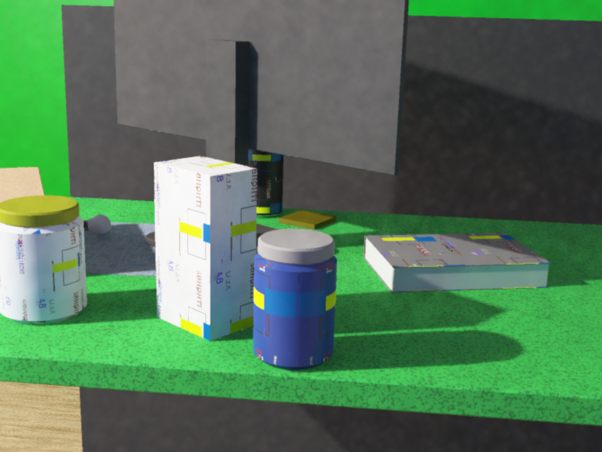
Question: For this image, determine the depth of the tile at (307, 219). Measure in metres. Leave out the unit.
Answer: 1.241

Question: What's the camera's distance to the monitor at (267, 77) in metres? Leave out the unit.
Answer: 1.011

Question: Tell me the distance from the viewpoint to the box at (205, 245). Measure in metres. Leave out the unit.
Answer: 0.775

Question: Would point (430, 303) be farther from the viewpoint than point (326, 309)?
Answer: Yes.

Question: Point (511, 265) and point (188, 209): which one is nearer to the camera?
Answer: point (188, 209)

